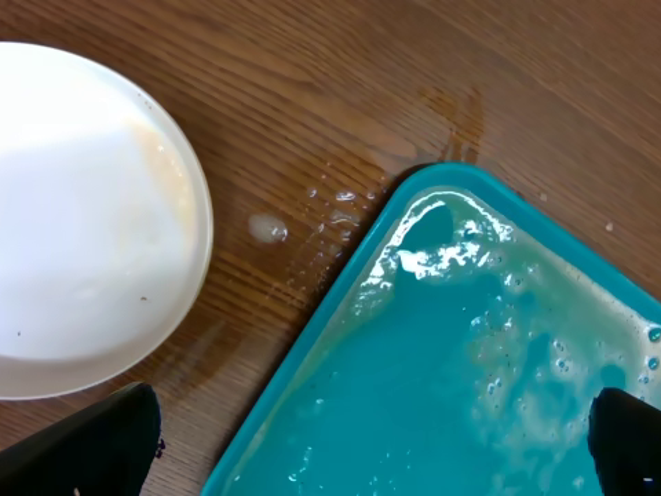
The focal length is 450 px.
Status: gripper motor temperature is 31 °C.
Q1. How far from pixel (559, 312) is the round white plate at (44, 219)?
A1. About 338 mm.

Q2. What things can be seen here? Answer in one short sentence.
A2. A round white dish and a wet teal tray are on a brown wooden surface, with spilled liquid between them and black gripper tips at the edges.

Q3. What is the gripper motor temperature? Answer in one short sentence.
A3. The gripper motor temperature is 31 °C.

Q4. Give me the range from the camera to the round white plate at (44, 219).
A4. Close to 274 mm.

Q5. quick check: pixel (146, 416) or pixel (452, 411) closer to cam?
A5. Pixel (146, 416) is closer.

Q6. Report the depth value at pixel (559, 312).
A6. Maybe 309 mm.

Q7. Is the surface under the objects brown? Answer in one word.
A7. Yes

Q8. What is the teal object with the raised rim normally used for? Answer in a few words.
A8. Carrying or holding items

